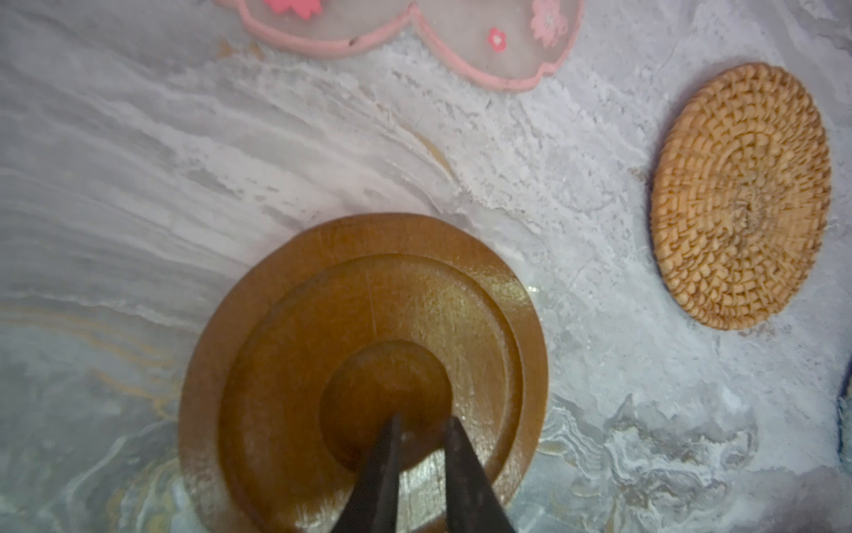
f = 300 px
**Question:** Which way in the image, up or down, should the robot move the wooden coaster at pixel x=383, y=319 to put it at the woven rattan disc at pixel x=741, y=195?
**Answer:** up

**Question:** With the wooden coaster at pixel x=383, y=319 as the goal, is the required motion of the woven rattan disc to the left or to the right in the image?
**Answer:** left

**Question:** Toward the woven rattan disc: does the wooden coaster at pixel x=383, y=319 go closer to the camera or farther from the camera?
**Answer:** farther

